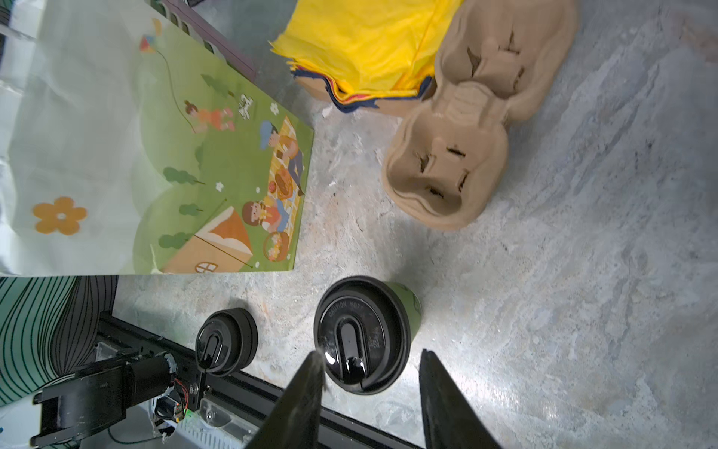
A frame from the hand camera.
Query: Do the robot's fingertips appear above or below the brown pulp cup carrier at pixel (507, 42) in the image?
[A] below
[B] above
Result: A
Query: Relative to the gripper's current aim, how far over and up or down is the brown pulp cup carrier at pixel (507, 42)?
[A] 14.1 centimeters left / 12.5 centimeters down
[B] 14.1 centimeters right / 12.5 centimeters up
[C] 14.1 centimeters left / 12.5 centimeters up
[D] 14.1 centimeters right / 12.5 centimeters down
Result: B
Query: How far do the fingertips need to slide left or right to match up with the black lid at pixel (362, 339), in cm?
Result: 0.3 centimeters left
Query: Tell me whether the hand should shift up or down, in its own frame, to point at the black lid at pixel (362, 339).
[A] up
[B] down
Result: B
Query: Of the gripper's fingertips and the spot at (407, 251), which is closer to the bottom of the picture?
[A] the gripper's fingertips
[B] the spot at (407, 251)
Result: A
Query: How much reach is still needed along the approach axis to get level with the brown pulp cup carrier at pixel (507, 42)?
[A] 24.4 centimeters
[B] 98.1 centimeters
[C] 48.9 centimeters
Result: A
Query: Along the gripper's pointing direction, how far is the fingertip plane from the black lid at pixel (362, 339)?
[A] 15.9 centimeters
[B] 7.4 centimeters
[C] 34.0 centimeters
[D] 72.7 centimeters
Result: B
